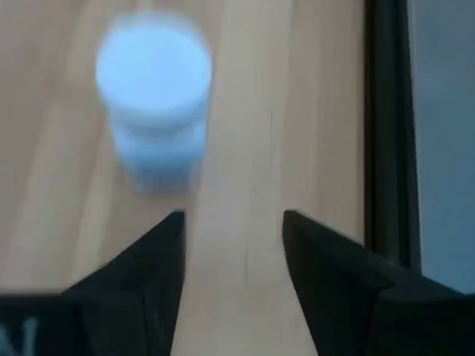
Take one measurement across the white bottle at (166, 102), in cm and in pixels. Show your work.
Actual span ~ 3.6 cm
Edges: (102, 102), (208, 102)
Span in the image = 208 - 102 = 106 px
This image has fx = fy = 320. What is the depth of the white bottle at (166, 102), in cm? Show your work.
Depth = focal length * actual span / span in the image = 320 * 3.6 / 106 = 10.9 cm
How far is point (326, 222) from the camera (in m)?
0.187
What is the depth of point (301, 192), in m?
0.191
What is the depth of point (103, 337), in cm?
4.3
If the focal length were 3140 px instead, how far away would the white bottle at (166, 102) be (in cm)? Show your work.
Depth = focal length * actual span / span in the image = 3140 * 3.6 / 106 = 106.6 cm
